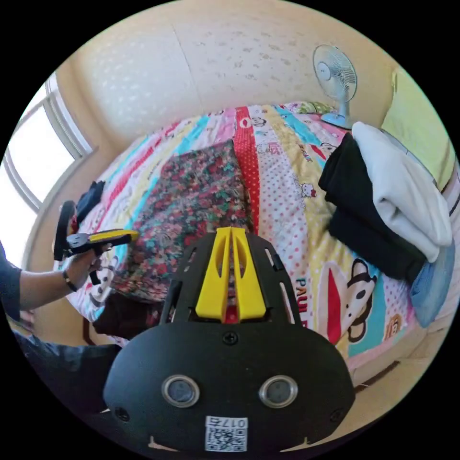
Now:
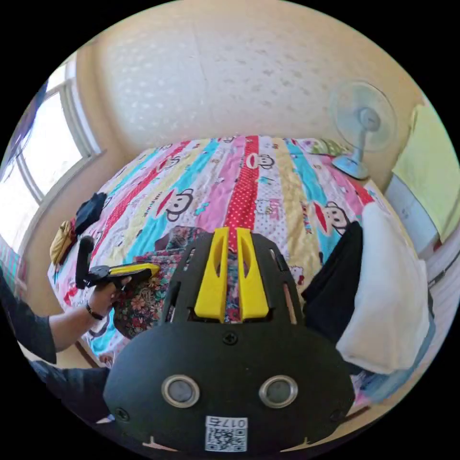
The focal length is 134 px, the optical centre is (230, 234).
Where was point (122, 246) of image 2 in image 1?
[128, 208]
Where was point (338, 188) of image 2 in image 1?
[329, 134]
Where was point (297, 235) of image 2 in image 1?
[299, 162]
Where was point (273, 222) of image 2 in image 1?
[275, 156]
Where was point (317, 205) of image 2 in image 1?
[313, 145]
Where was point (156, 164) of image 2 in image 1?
[151, 144]
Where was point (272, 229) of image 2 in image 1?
[276, 161]
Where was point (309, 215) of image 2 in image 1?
[307, 151]
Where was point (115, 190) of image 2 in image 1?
[113, 175]
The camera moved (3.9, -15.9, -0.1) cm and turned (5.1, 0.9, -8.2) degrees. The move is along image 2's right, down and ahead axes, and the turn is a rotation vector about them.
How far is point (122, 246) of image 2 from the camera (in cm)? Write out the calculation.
In image 1: (128, 208)
Lens distortion: too large to triangulate
Depth: about 41.5 cm
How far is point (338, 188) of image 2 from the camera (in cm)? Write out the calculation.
In image 1: (329, 134)
Lens distortion: too large to triangulate
Depth: about 48.7 cm
